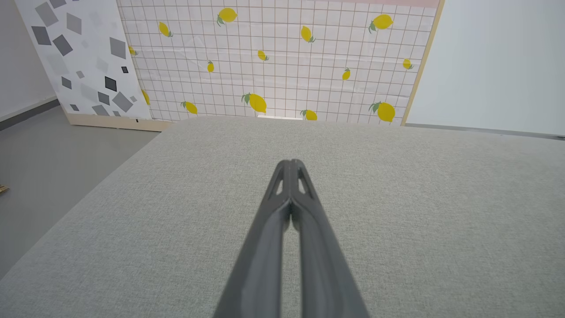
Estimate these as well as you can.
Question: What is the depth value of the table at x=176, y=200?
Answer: Approx. 30.1cm.

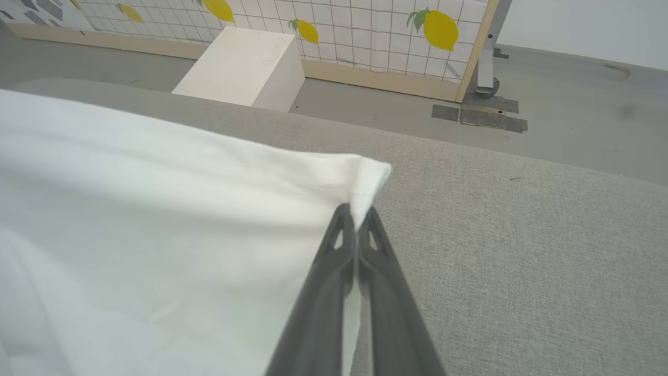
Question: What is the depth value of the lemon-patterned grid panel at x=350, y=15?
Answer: Approx. 68.6cm.

